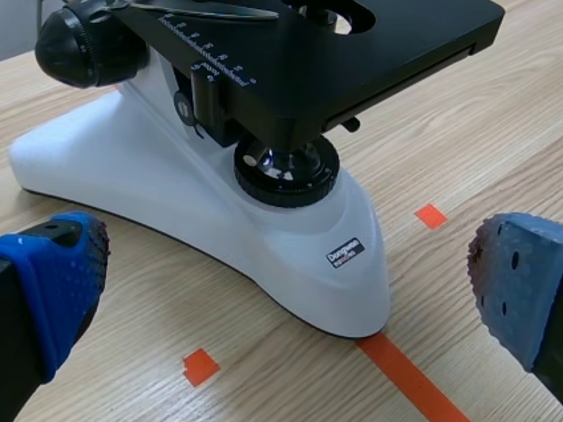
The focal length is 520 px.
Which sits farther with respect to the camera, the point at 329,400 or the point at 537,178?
the point at 537,178

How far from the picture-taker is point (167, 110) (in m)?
0.340

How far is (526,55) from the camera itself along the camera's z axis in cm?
59.0

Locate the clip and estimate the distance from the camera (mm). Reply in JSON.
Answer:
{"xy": [218, 9], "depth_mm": 232}

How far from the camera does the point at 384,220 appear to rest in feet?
1.352

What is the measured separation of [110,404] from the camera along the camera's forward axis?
29.9cm

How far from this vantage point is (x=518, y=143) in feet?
1.599

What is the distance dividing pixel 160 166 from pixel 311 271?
127mm

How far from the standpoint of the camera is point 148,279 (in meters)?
0.359

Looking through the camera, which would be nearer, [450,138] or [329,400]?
[329,400]

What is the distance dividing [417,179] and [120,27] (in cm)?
26.3

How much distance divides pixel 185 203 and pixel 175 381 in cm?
11.3

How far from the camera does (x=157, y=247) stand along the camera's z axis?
0.378 m

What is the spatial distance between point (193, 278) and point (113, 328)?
0.064m

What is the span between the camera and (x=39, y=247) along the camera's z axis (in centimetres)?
9.3

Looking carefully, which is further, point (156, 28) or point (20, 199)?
point (20, 199)

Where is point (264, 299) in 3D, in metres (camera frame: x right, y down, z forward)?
(-0.012, 0.061, 0.356)

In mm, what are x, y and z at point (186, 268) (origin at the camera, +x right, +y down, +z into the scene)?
(-68, 41, 368)
